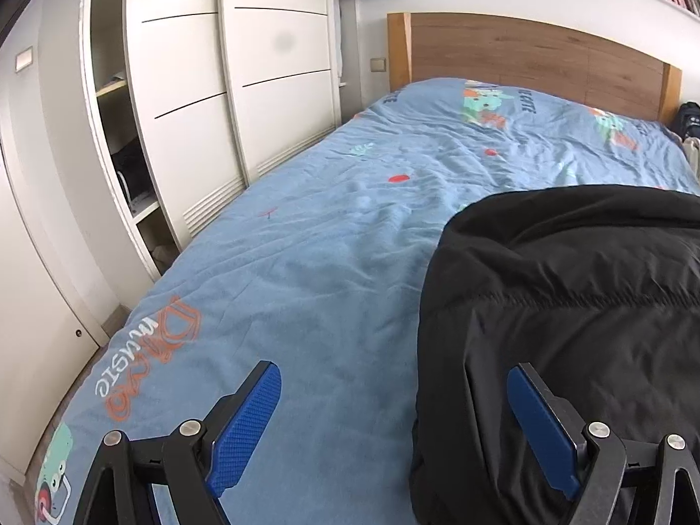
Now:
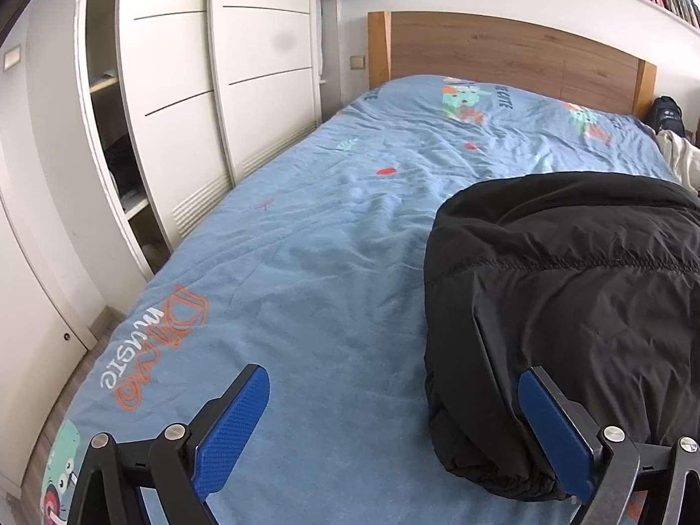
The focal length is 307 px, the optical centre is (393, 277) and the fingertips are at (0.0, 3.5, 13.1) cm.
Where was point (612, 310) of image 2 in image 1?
[633, 364]
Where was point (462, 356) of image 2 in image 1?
[451, 411]
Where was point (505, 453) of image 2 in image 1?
out of view
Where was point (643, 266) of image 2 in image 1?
[675, 305]
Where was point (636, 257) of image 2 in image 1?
[668, 292]
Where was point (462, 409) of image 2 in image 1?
[444, 472]
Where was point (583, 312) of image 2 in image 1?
[599, 367]
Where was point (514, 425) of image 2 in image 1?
[496, 500]
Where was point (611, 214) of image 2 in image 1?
[641, 238]
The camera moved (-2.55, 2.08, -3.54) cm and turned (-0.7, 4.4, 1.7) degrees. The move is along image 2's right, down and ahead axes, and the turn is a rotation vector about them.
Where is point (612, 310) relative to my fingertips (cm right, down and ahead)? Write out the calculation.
In image 1: (633, 364)
Lens distortion: too large to triangulate
Depth ≈ 18.1 cm
Right of the camera ≈ 15.8 cm
Down from the camera ≈ 2.4 cm
Offset = (right, down, depth) − fingertips = (15.8, 2.4, 18.1) − (0.0, 3.5, 13.1) = (15.8, -1.1, 5.0) cm
Between the fingers? no
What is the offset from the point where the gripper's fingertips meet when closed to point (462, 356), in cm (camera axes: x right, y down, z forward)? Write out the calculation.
In image 1: (451, 411)
Lens distortion: too large to triangulate
Depth ≈ 20.4 cm
Right of the camera ≈ 4.8 cm
Down from the camera ≈ 5.4 cm
Offset = (right, down, depth) − fingertips = (4.8, 5.4, 20.4) − (0.0, 3.5, 13.1) = (4.8, 1.9, 7.3) cm
Between the fingers? no
